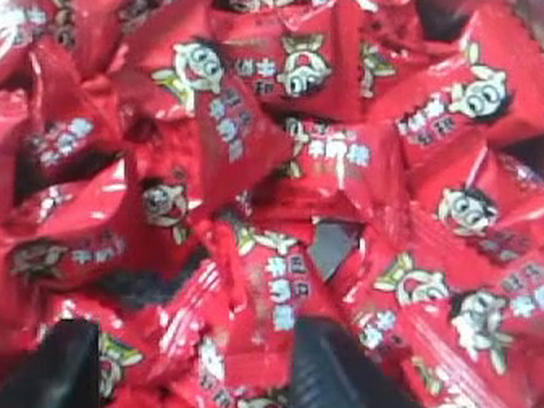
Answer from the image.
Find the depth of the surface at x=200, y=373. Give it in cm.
16.7 cm
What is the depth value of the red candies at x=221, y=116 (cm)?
15.7 cm
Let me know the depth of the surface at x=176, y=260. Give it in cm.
18.0 cm
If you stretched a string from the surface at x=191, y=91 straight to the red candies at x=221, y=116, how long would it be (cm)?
0.9 cm
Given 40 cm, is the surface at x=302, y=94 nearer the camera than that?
yep
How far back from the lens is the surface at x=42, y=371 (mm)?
95 mm
